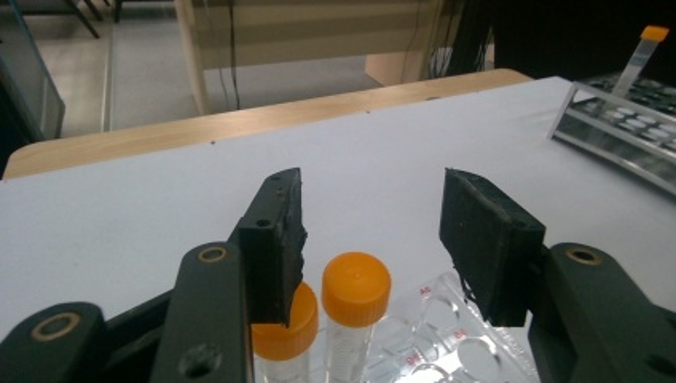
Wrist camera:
Depth to the metal rack at pixel (630, 128), please.
=> Measured from the camera, the metal rack at pixel (630, 128) is 36.7 cm away.
Which is closest to the camera between the spot at pixel (520, 48) and the spot at pixel (314, 280)?
=> Measured from the camera, the closer of the spot at pixel (520, 48) and the spot at pixel (314, 280) is the spot at pixel (314, 280).
How far from the camera would you say the spot at pixel (321, 203) is?
=> Seen from the camera, the spot at pixel (321, 203) lies at a depth of 31.3 cm.
Guess how far the spot at pixel (85, 85) is from the lens.
=> The range from the camera to the spot at pixel (85, 85) is 205.1 cm.
the camera and the spot at pixel (260, 26) more than 200 cm apart? Return a boolean.
=> false
